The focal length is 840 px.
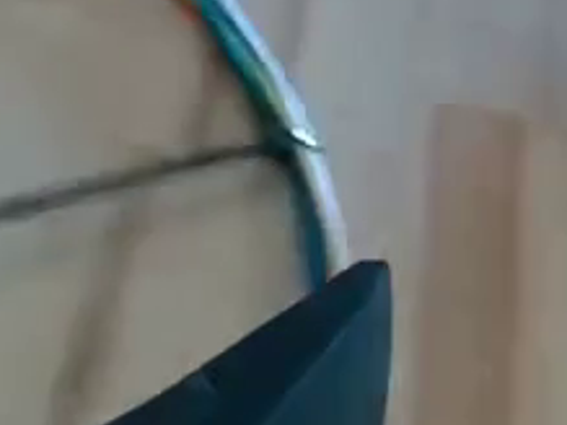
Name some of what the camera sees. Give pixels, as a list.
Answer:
- cables (293,141)

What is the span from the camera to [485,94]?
0.882 ft

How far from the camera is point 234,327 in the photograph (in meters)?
0.23

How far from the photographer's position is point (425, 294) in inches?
9.45

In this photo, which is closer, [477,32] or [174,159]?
[174,159]

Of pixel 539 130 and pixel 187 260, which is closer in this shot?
pixel 187 260

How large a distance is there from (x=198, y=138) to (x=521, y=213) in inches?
3.87

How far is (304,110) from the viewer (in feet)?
0.85

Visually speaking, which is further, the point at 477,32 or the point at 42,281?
the point at 477,32

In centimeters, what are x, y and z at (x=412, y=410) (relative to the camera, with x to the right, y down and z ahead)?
(3.5, 5.3, 22.7)

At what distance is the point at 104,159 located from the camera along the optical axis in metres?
0.25

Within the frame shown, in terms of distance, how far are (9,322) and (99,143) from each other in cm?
5.2

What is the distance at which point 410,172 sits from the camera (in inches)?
10.03

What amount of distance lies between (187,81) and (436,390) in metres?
0.11

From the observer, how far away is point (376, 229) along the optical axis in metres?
0.25

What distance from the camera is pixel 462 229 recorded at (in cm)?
24.9

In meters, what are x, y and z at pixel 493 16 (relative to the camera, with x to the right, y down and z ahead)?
(0.072, -0.067, 0.281)

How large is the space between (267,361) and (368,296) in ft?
0.06
